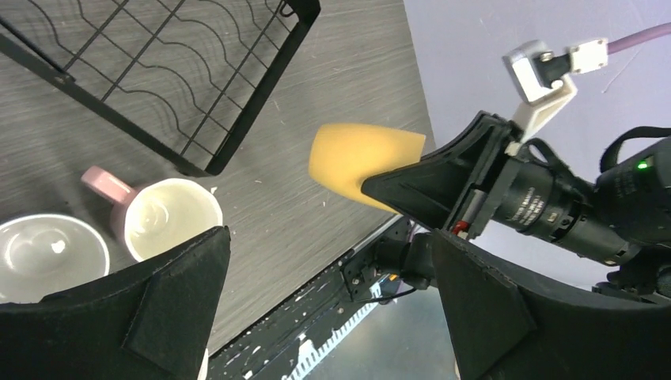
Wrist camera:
- Is it false that the pink cup at (x=164, y=211) sits left of the photo's centre?
- No
- If only the gripper can be moved, which way, right or left, should it go in the camera image to line up with the pink cup at (x=164, y=211)?
- Left
